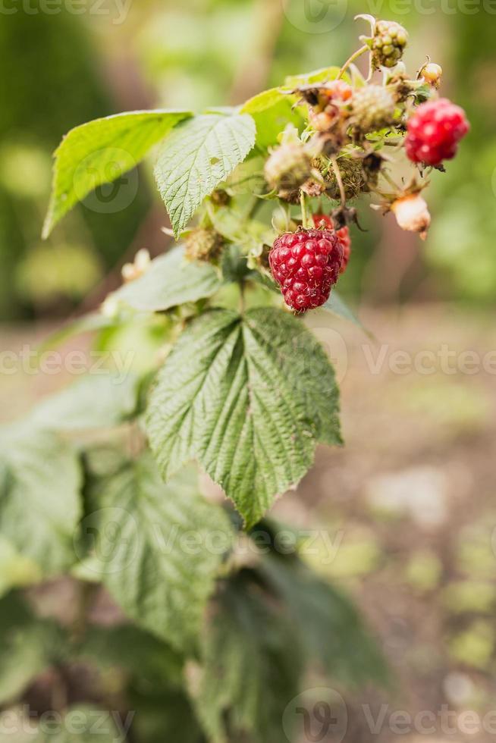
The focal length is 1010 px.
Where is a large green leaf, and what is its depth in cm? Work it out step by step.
Position in the image: (245, 405)
Edge pixels: (227, 494), (268, 308)
Span in the image = √((268 − 227)² + (494 − 308)²) = 190 px
Physical span ≈ 5.4 cm
Distance from the camera = focal length × physical span / span in the image = 1010 × 5.4 / 190 = 28.7 cm
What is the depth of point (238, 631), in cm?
37.9
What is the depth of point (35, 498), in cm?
34.0
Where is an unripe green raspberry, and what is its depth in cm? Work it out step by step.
Position in the image: (288, 167)
Edge pixels: (274, 188), (302, 143)
Span in the image = √((302 − 274)² + (188 − 143)²) = 53 px
Physical span ≈ 1.2 cm
Distance from the camera = focal length × physical span / span in the image = 1010 × 1.2 / 53 = 22.9 cm
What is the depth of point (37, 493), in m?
0.338
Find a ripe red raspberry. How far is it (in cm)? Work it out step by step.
Position in the image: (306, 267)
Edge pixels: (299, 311), (312, 230)
Span in the image = √((312 − 299)² + (311 − 230)²) = 82 px
Physical span ≈ 2.0 cm
Distance from the camera = focal length × physical span / span in the image = 1010 × 2.0 / 82 = 24.6 cm
